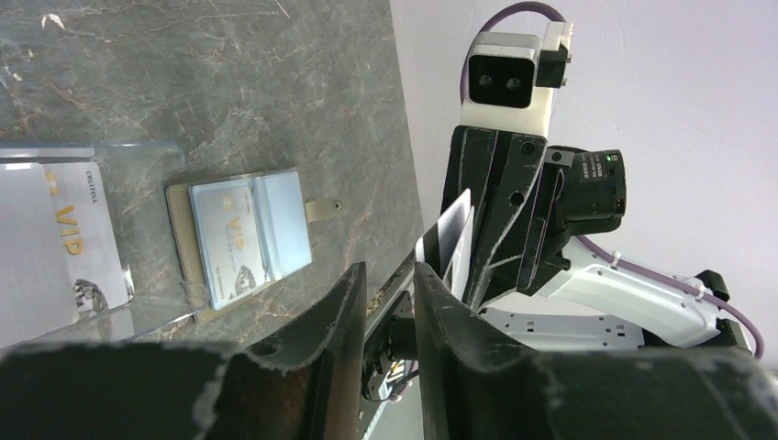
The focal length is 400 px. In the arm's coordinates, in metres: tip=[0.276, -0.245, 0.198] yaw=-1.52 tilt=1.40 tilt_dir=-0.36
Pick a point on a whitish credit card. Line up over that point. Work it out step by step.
Whitish credit card: at (222, 202)
Where the gripper would land: (88, 287)
Error right in the image: about 0.081 m
Error up in the image: about 0.072 m
Image right, in the arm's axes = (cos(yaw), sin(yaw)) = (cos(-1.52), sin(-1.52)) = (0.051, -0.999)
Image up, in the arm's axes = (-sin(yaw), cos(yaw)) = (0.999, 0.051)
Move = error right * image right + error up * image up = 0.081 * (0.051, -0.999) + 0.072 * (0.999, 0.051) = (0.076, -0.077) m
New position = tip + move = (0.276, -0.245) + (0.076, -0.077) = (0.352, -0.322) m
Distance to move = sqrt(0.076^2 + (-0.077)^2) = 0.108 m
Lined up to begin with (within 0.02 m)? 0.108 >= 0.02, so no
